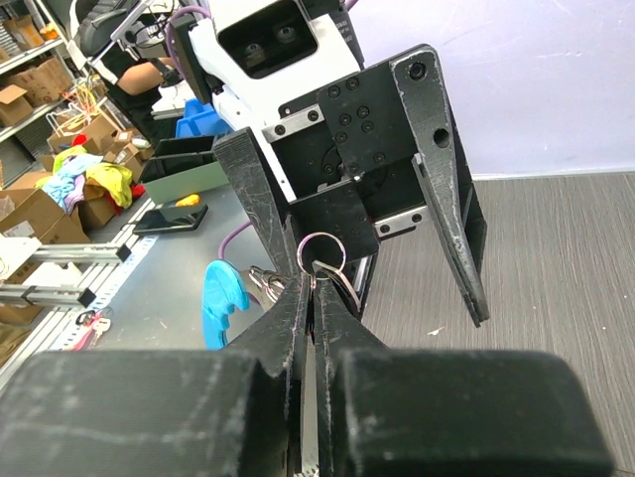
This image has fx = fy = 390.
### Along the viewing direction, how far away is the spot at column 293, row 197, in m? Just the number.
0.226

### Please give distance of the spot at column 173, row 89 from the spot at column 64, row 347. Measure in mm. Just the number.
965

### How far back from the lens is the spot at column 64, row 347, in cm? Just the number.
65.6

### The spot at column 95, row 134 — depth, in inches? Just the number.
119.6

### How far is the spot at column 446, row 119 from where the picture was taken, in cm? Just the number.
17.5

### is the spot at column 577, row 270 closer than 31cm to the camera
No

